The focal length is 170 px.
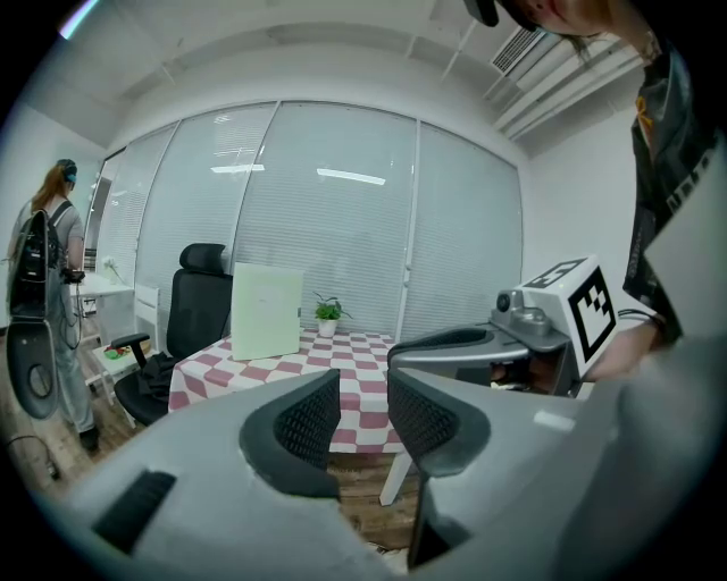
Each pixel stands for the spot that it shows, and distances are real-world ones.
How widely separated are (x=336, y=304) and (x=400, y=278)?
42.4 centimetres

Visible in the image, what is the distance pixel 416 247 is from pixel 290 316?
2.754ft

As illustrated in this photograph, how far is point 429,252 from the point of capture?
1.070 metres

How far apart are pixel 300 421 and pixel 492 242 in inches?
60.94

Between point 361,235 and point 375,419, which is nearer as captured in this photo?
point 375,419

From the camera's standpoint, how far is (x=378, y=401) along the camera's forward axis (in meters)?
0.414

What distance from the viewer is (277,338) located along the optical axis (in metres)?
0.565

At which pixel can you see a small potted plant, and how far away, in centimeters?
[327, 314], 86.5 centimeters

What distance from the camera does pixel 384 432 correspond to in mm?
418

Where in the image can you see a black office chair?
(187, 330)

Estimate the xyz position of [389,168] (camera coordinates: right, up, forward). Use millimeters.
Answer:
(165, 803, 1009)

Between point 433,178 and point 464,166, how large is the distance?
36.3cm

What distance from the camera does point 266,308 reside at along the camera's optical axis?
53.1 centimetres

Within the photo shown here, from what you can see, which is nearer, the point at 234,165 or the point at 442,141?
the point at 234,165

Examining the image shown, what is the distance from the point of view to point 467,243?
110.7 cm

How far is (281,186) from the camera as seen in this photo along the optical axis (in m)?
0.933

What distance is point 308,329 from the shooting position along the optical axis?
94.1 centimetres

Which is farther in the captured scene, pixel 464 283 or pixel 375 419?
pixel 464 283

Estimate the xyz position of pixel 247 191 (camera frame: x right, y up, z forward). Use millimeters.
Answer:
(-763, 631, 901)

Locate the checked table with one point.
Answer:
(353, 376)
